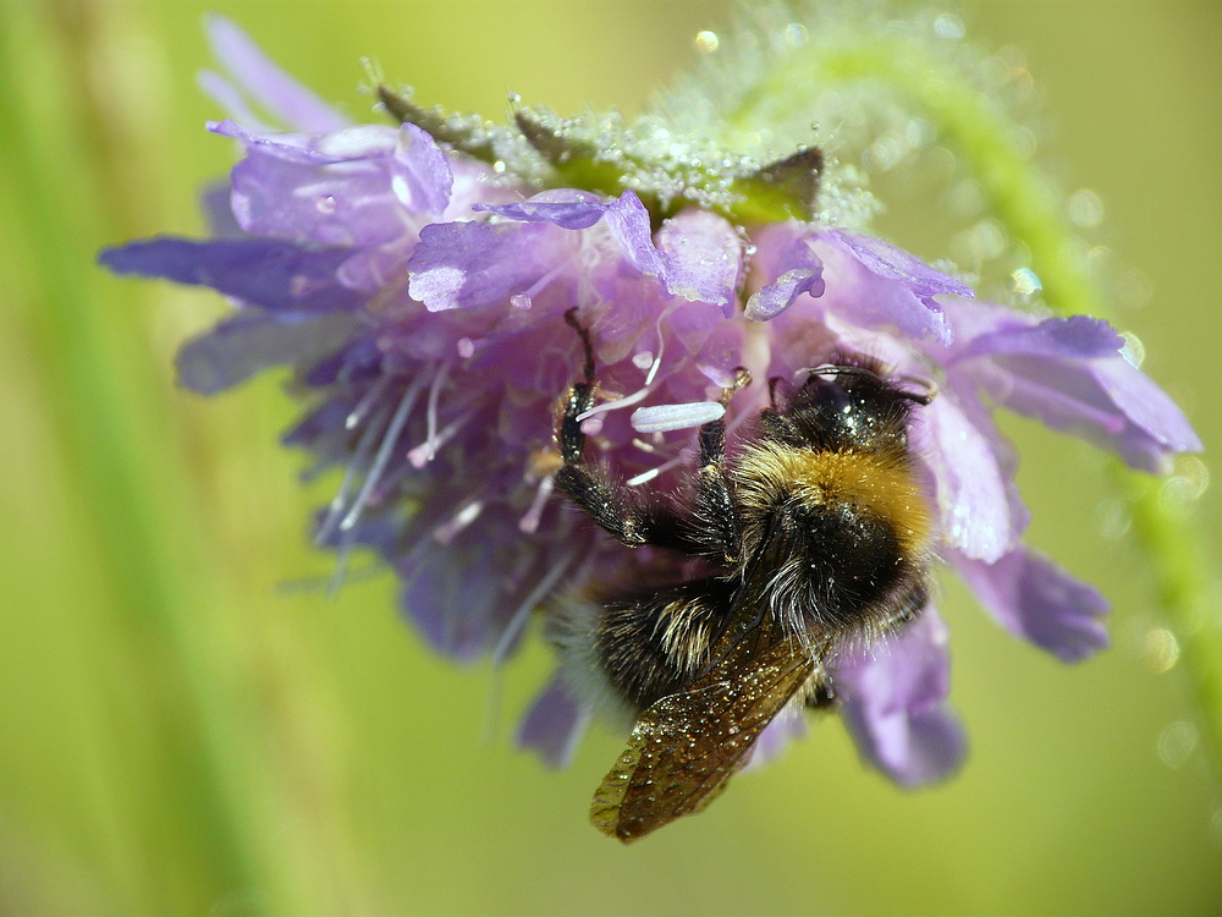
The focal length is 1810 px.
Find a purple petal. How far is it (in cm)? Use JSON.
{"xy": [245, 270], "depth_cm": 5.5}
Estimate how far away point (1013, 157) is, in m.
0.062
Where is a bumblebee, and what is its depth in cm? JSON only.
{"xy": [742, 578], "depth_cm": 5.0}
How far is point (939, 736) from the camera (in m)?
0.062
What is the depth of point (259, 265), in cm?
5.5
